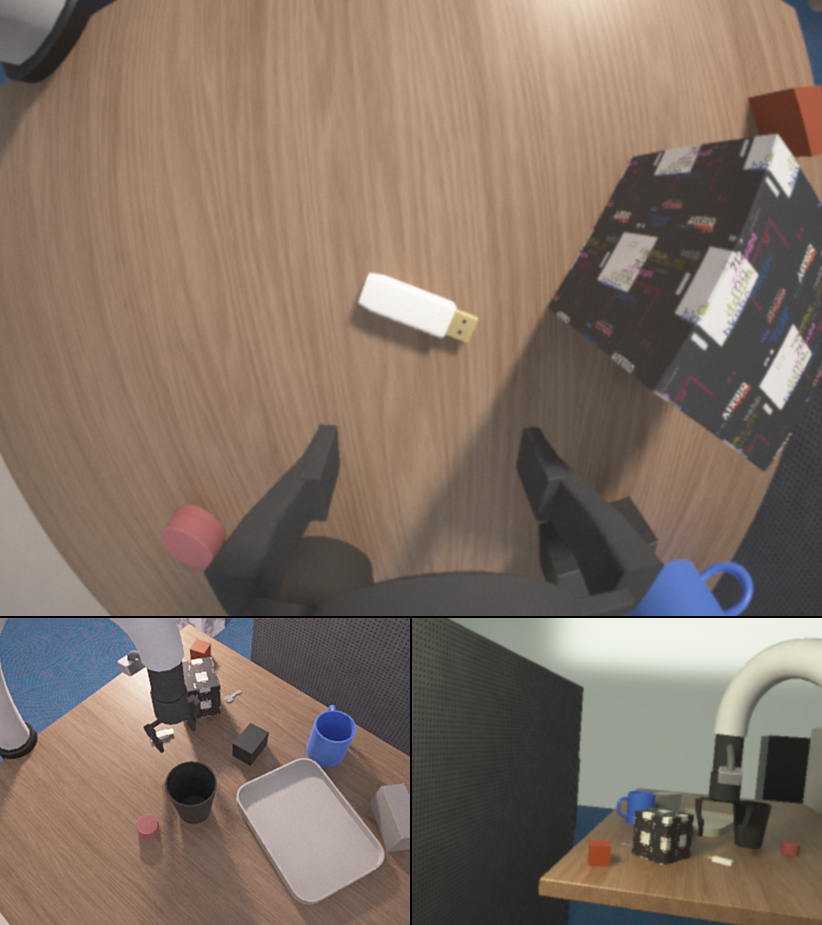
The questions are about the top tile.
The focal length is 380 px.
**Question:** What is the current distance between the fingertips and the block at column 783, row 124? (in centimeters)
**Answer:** 25.9 centimeters away.

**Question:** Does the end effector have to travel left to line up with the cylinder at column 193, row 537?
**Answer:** Yes.

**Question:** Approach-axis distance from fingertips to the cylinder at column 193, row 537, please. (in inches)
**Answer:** 0.6 inches along the approach axis.

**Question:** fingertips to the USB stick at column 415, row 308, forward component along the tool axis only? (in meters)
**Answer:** Approx. 0.029 meters.

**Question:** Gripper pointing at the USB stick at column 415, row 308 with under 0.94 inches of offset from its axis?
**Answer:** No.

